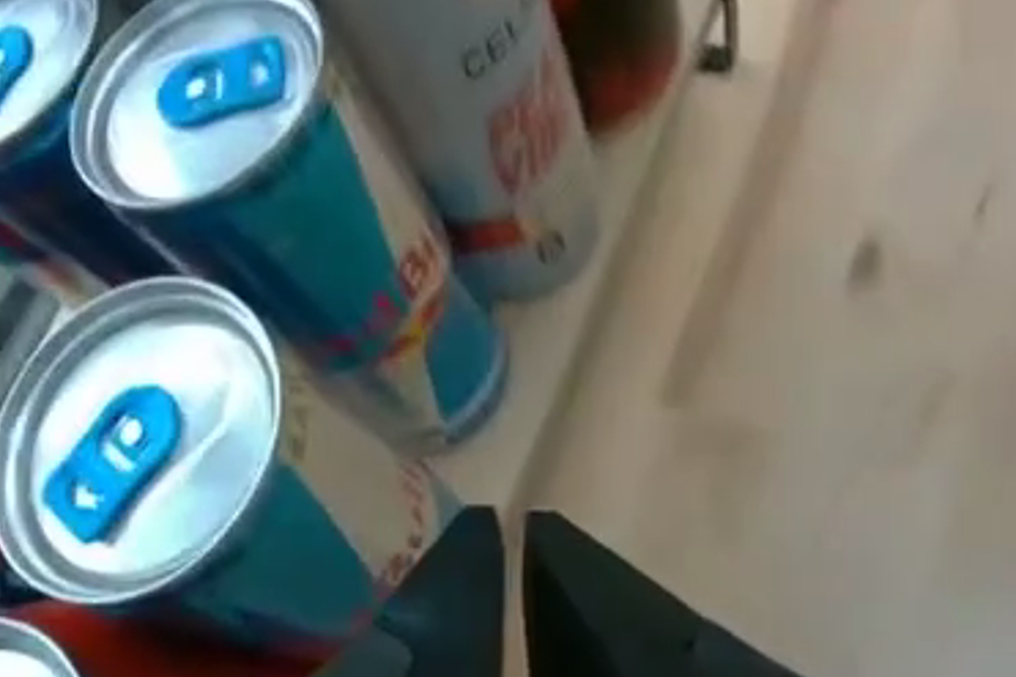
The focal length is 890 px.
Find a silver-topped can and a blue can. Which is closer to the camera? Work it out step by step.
Silver-topped can: at (198, 502), depth ≈ 12.5 cm
Blue can: at (4, 45), depth ≈ 18.2 cm
Compare the depths: 12.5 < 18.2
Closer: silver-topped can
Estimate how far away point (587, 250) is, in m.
0.27
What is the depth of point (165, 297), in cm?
14.0
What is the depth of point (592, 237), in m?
0.27
